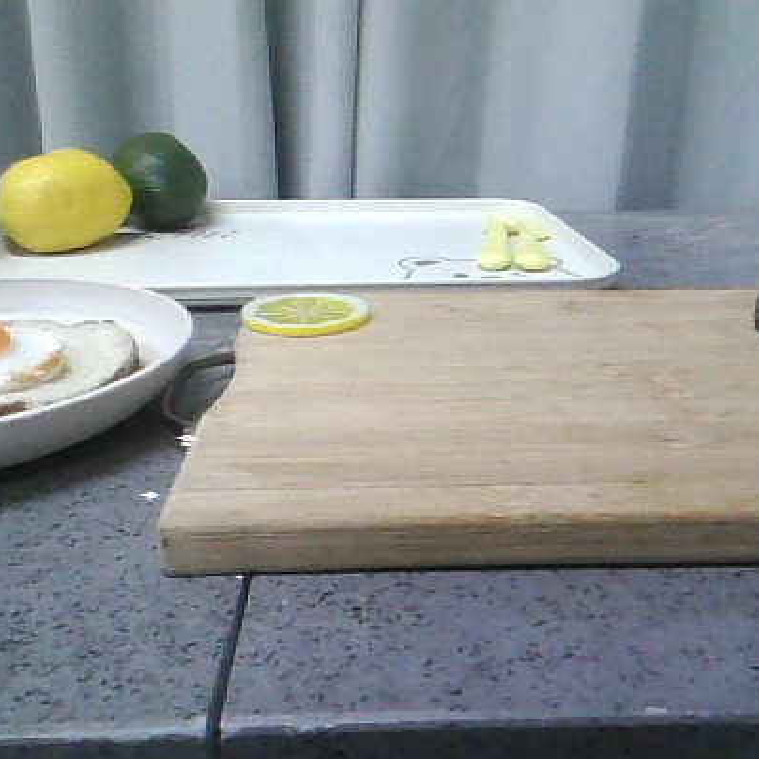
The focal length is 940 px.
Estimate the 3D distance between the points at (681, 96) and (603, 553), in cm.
71.3
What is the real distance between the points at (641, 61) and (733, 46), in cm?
9.9
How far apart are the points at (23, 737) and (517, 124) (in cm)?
73.0
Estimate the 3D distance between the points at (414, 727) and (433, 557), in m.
0.061
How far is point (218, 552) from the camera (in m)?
0.254
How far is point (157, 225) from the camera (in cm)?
66.6
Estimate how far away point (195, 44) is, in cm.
74.3
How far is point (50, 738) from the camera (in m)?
0.203
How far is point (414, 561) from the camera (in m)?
0.258
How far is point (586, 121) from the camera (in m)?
0.787
